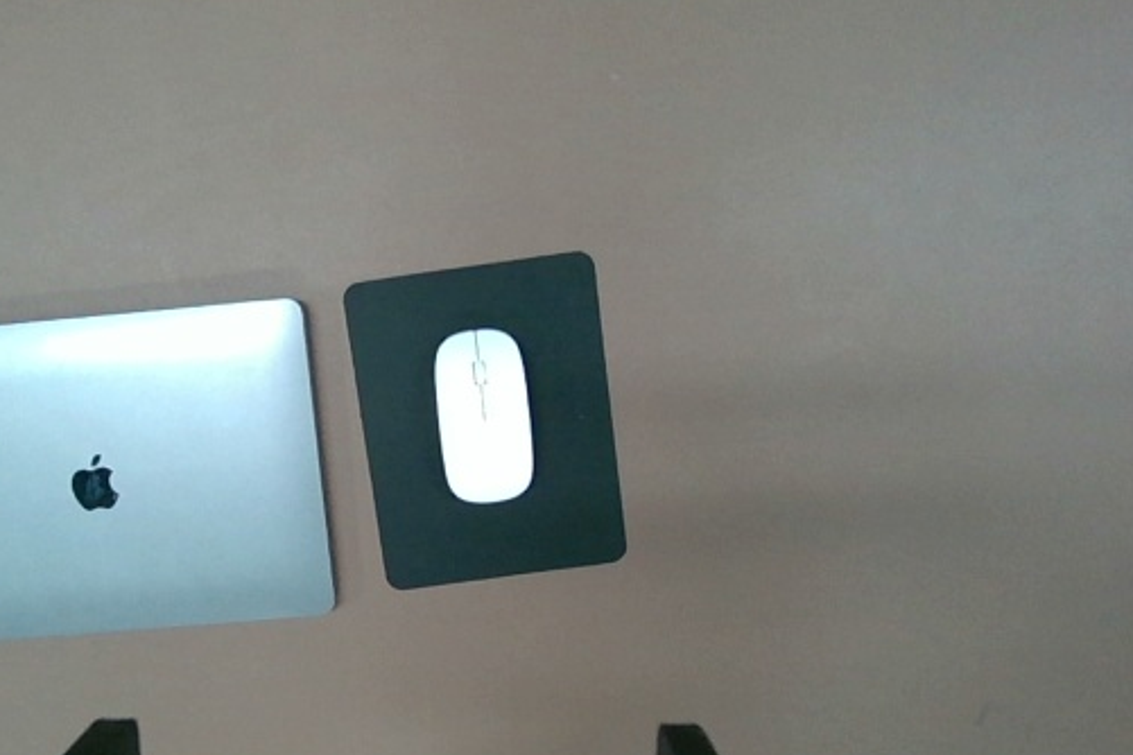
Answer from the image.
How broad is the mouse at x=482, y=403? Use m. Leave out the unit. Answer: 0.057
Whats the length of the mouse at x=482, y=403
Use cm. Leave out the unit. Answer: 11.2
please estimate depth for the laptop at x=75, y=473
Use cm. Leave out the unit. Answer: 58.0
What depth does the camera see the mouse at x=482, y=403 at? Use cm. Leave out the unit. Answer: 56.3
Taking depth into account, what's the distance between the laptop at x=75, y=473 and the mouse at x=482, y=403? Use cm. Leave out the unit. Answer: 27.4
